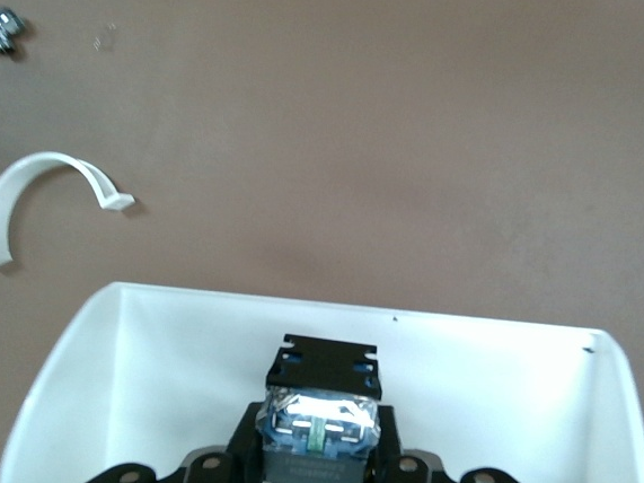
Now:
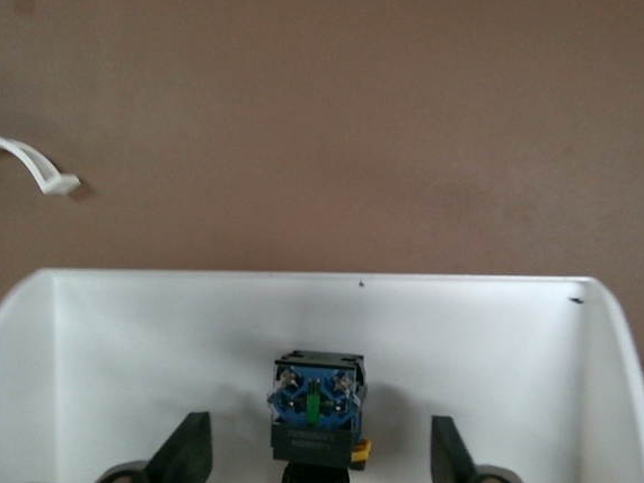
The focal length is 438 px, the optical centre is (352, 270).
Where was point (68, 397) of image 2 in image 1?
[123, 396]
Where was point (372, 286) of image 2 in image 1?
[404, 321]
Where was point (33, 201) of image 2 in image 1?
[91, 215]
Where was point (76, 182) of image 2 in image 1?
[131, 200]
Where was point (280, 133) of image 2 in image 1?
[321, 171]
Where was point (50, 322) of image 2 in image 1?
[116, 327]
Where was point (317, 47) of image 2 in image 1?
[362, 97]
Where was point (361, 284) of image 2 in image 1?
[395, 319]
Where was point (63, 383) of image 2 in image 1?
[121, 383]
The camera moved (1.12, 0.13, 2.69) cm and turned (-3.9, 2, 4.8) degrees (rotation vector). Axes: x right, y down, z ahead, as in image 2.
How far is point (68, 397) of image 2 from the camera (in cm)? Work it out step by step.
Same point in image 1: (123, 396)
Lens distortion: small
With the camera's turn undone = (123, 396) rotated by (3.9, -2, -4.8) degrees = (118, 386)
Parallax in x = 118 - 68 = 50 px
Pixels from centre = 118 - 352 = -234 px
Depth = (focal length * move right - pixels from centre * move ahead) / parallax = (438 * 1.12 - (-234) * 2.69) / 50 = (490.56 - (-629.46)) / 50 = 1120.02 / 50 = 22.4 cm
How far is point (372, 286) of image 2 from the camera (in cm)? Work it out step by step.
Same point in image 1: (404, 321)
Lens distortion: small
With the camera's turn undone = (404, 321) rotated by (3.9, -2, -4.8) degrees = (391, 287)
Parallax in x = 391 - 372 = 19 px
Pixels from centre = 391 - 352 = 39 px
Depth = (focal length * move right - pixels from centre * move ahead) / parallax = (438 * 1.12 - 39 * 2.69) / 19 = (490.56 - 104.91) / 19 = 385.65 / 19 = 20.3 cm
